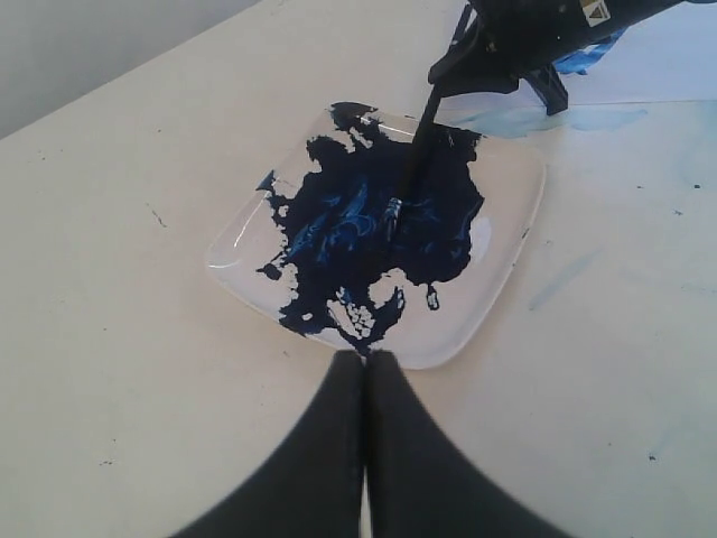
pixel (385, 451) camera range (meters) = 0.079
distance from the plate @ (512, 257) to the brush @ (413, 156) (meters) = 0.139
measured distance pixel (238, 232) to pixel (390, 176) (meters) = 0.146
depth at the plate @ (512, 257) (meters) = 0.428
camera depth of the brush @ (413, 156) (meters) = 0.508
